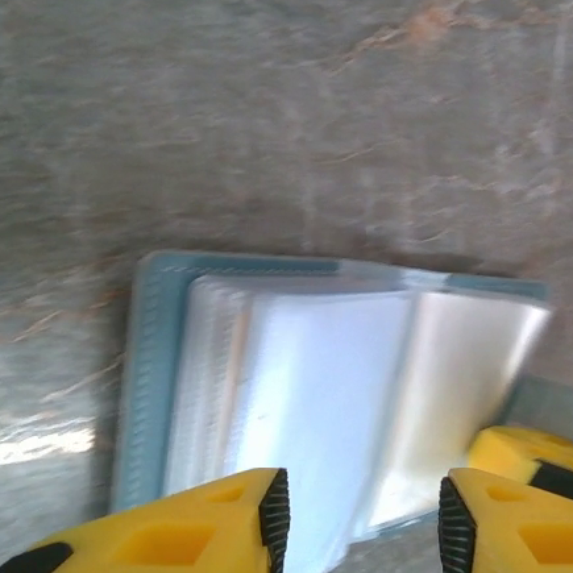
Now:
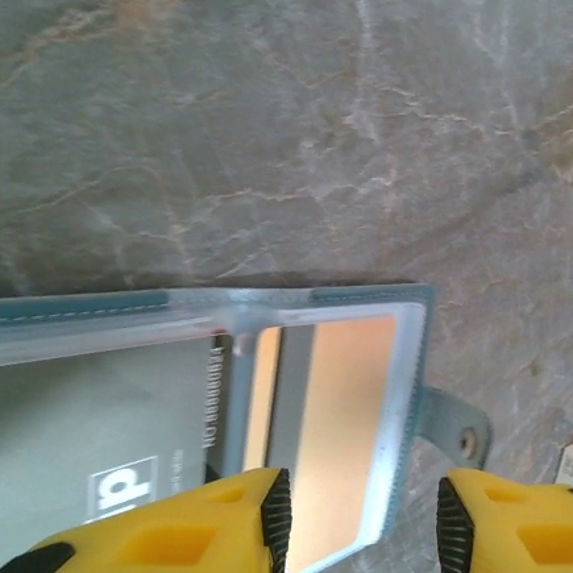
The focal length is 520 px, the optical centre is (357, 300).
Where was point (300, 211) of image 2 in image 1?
[487, 201]
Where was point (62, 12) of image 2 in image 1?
[379, 28]
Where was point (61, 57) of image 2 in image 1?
[371, 58]
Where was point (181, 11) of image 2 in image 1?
[445, 35]
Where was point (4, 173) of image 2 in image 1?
[321, 133]
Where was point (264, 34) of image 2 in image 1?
[491, 60]
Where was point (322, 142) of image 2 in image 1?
[512, 149]
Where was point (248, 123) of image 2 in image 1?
[468, 124]
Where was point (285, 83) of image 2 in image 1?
[497, 99]
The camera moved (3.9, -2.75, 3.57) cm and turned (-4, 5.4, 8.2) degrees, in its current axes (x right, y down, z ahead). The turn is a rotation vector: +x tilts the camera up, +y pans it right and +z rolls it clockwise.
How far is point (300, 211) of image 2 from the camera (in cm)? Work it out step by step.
In image 1: (487, 201)
Lens distortion: small
With the camera's turn undone = (487, 201) rotated by (4, -5.4, -8.2) degrees = (420, 151)
Disparity in x = 420 − 300 = 120 px
Pixels from centre = 420 − 357 = 63 px
Depth = (focal length × move right − pixels from centre × move ahead) ÷ disparity = (520 × 3.9 − 63 × 3.57) ÷ 120 = (2028 − 224.91) ÷ 120 = 1803.09 ÷ 120 = 15.0 cm
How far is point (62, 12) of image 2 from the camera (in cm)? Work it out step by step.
In image 1: (379, 28)
Lens distortion: small
With the camera's turn undone = (379, 28) rotated by (4, -5.4, -8.2) degrees = (287, -18)
Disparity in x = 287 − 62 = 225 px
Pixels from centre = 287 − 357 = -70 px
Depth = (focal length × move right − pixels from centre × move ahead) ÷ disparity = (520 × 3.9 − (-70) × 3.57) ÷ 225 = (2028 − (-249.9)) ÷ 225 = 2277.9 ÷ 225 = 10.1 cm
